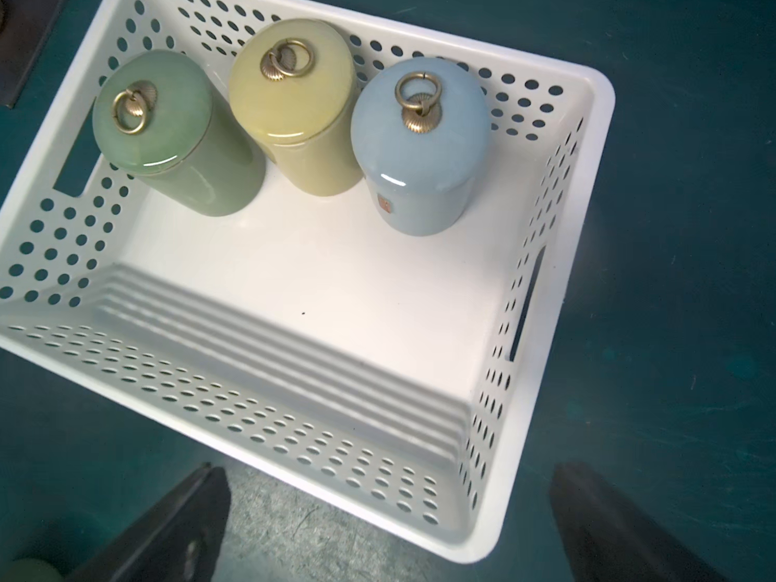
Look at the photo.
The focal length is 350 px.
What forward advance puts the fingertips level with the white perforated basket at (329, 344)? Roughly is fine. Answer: 16 cm.
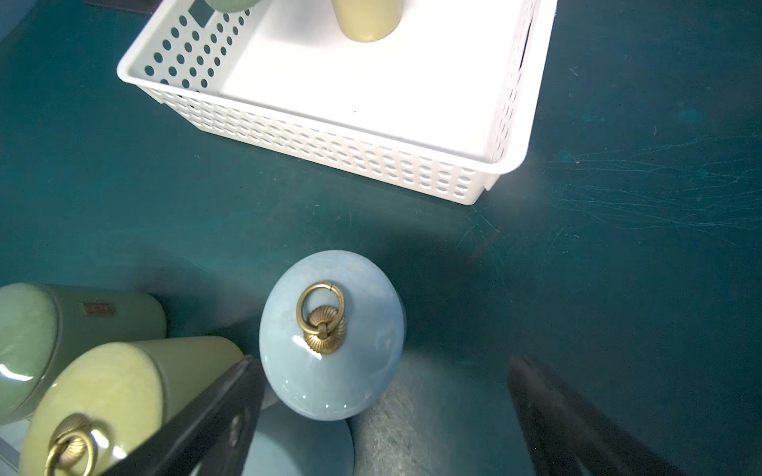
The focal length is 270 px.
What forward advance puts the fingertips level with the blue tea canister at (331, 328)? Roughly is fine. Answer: 4 cm.
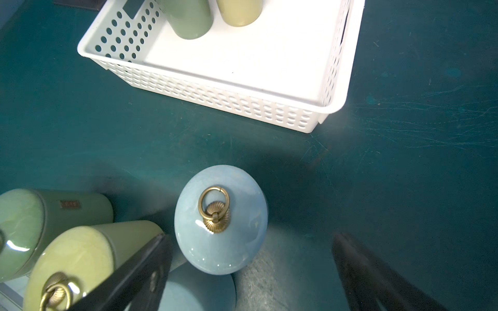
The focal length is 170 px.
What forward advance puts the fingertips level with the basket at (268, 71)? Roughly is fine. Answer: 25 cm.
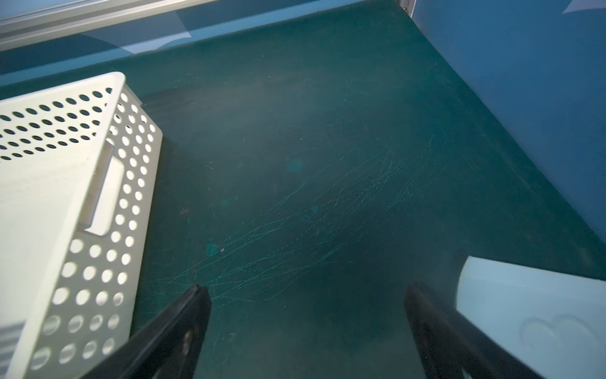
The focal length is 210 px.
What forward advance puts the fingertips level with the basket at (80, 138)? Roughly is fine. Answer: 21 cm.
